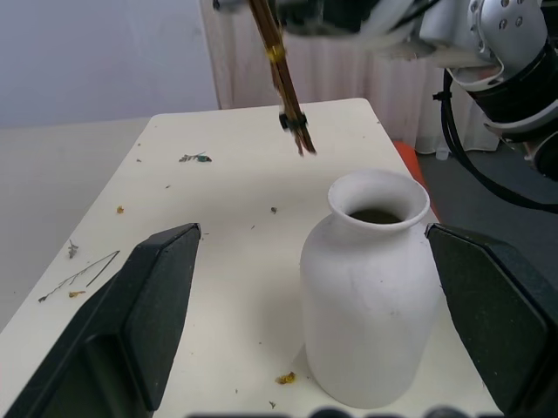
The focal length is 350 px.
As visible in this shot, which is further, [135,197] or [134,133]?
[134,133]

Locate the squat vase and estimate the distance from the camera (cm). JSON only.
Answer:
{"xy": [370, 288], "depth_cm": 16.8}

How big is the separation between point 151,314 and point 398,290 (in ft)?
0.431

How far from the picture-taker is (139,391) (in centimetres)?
6.5

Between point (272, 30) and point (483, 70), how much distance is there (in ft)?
0.557

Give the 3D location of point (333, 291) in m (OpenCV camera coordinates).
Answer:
(0.027, 0.041, 0.176)

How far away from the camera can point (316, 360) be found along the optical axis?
219mm

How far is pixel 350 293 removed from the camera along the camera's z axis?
172mm

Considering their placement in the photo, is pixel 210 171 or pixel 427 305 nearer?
pixel 427 305

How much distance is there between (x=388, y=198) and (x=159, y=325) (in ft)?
0.490

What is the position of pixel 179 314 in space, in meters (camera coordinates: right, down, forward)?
(-0.024, 0.025, 0.082)

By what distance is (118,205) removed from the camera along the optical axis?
17.06 inches

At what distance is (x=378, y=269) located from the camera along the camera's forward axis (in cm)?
16.6

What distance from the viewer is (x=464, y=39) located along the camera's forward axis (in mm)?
212

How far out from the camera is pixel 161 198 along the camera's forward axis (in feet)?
1.440

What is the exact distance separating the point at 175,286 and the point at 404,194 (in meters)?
0.139

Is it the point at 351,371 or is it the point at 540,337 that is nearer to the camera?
the point at 540,337

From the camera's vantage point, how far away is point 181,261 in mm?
87
